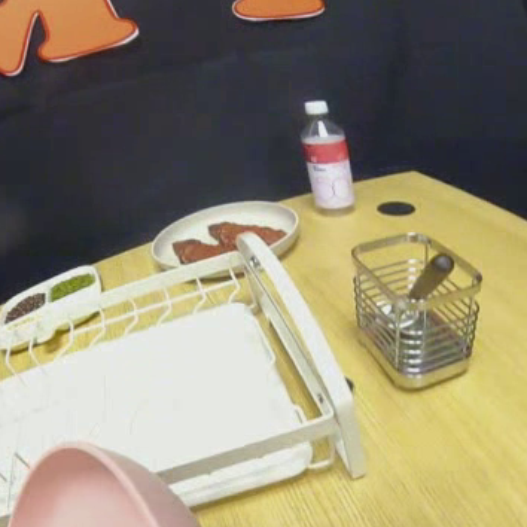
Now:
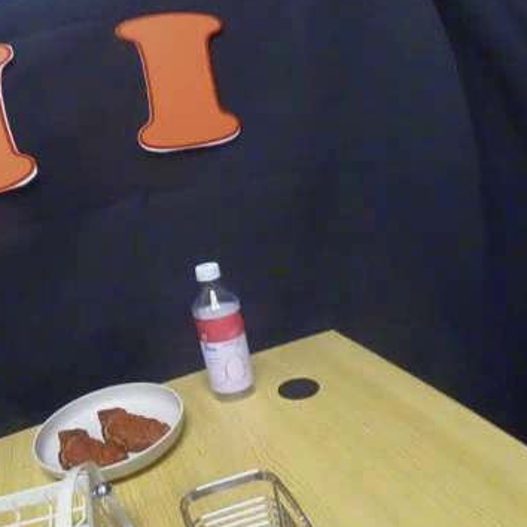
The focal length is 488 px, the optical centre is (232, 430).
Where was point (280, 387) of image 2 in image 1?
[379, 207]
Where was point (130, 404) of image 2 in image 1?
[240, 218]
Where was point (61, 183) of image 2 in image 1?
[160, 44]
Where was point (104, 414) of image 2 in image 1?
[215, 227]
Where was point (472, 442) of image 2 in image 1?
out of view
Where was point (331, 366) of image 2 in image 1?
[421, 195]
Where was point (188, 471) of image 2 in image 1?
[309, 265]
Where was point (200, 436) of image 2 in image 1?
[317, 247]
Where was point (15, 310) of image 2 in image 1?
[116, 149]
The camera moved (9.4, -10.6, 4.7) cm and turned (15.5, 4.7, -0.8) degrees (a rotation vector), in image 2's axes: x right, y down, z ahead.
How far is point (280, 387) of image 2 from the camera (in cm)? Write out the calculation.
In image 1: (379, 207)
Lens distortion: too large to triangulate
Depth: about 62.9 cm
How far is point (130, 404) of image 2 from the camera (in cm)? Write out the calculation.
In image 1: (240, 218)
Lens distortion: too large to triangulate
Depth: about 63.0 cm
